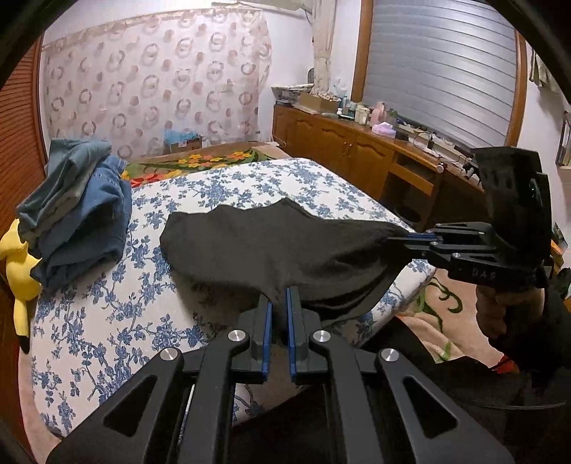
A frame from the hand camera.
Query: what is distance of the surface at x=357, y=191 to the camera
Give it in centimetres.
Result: ~49.2 centimetres.
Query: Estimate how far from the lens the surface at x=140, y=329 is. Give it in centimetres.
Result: ~19.4 centimetres.
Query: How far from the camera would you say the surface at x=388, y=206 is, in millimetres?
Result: ~1482 millimetres.
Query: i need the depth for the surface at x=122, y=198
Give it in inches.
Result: ~10.4 inches.
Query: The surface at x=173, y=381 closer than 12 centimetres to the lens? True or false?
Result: True.
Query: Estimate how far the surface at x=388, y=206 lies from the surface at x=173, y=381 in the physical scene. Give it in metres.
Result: ~1.679 metres.
